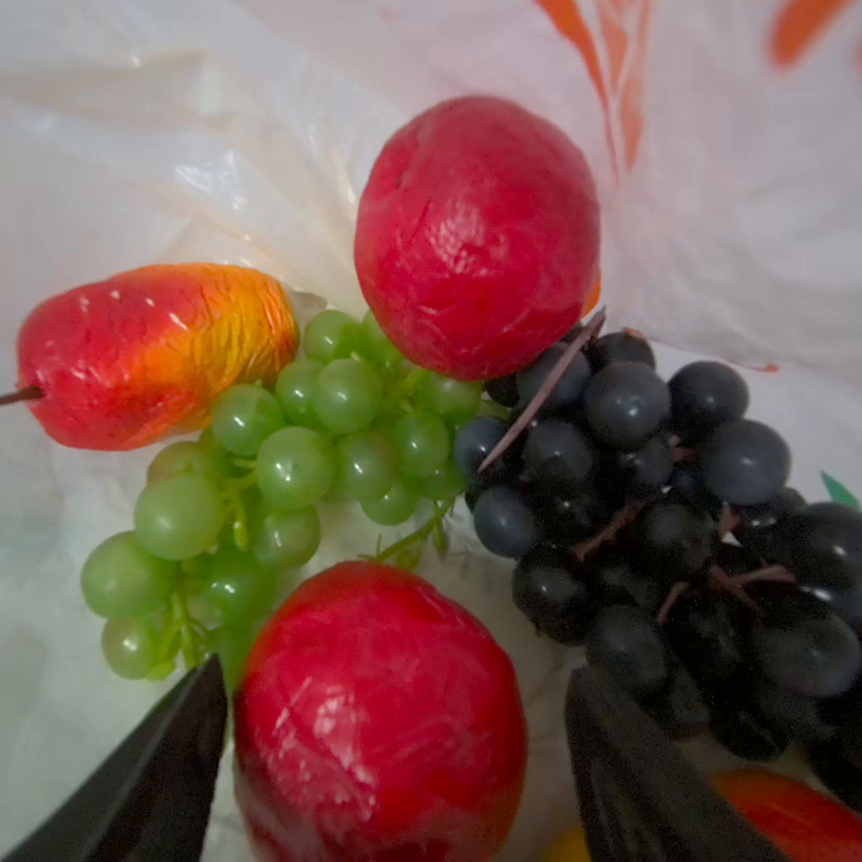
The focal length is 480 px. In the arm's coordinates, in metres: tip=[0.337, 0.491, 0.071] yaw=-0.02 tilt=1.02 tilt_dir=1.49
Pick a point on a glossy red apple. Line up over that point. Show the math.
Glossy red apple: at (378, 739)
Spot straight below the gripper: (400, 697)
Gap right in the image ≈ -0.006 m
Gap up in the image ≈ -0.006 m
Image right, in the arm's axes = (cos(yaw), sin(yaw)) = (cos(-0.02), sin(-0.02)) = (1.000, -0.020)
Image up, in the arm's axes = (-sin(yaw), cos(yaw)) = (0.020, 1.000)
Move = gap right × image right + gap up × image up = -0.006 × (1.000, -0.020) + (-0.006) × (0.020, 1.000) = (-0.006, -0.006) m
New position = tip + move = (0.337, 0.491) + (-0.006, -0.006) = (0.331, 0.485) m
Distance to move = √((-0.006)² + (-0.006)²) = 0.008 m
Lined up before the move (within 0.02 m)? 0.008 < 0.02, so yes
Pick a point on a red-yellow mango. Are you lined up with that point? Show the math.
Red-yellow mango: at (155, 353)
Spot straight below the gripper: (400, 697)
Gap right in the image ≈ -0.062 m
Gap up in the image ≈ 0.068 m
Image right, in the arm's axes = (cos(yaw), sin(yaw)) = (cos(-0.02), sin(-0.02)) = (1.000, -0.020)
Image up, in the arm's axes = (-sin(yaw), cos(yaw)) = (0.020, 1.000)
Move = gap right × image right + gap up × image up = -0.062 × (1.000, -0.020) + 0.068 × (0.020, 1.000) = (-0.061, 0.069) m
New position = tip + move = (0.337, 0.491) + (-0.061, 0.069) = (0.276, 0.560) m
Distance to move = √((-0.061)² + 0.069²) = 0.092 m
Lined up (within 0.02 m)? 0.092 ≥ 0.02, so no
